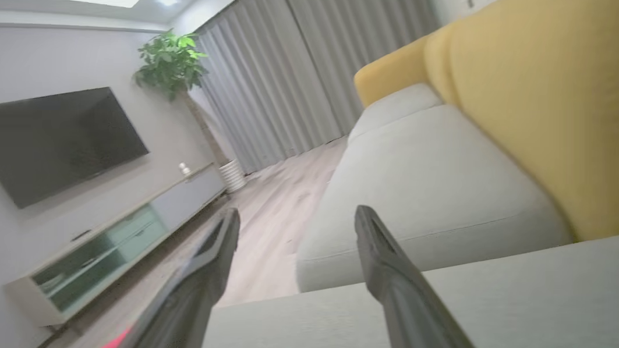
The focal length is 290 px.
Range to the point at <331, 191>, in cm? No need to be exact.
Approximately 101 centimetres.

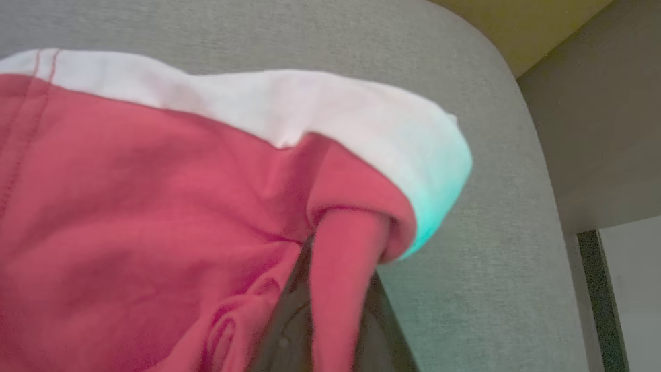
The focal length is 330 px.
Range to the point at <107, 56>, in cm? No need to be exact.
Approximately 16 centimetres.

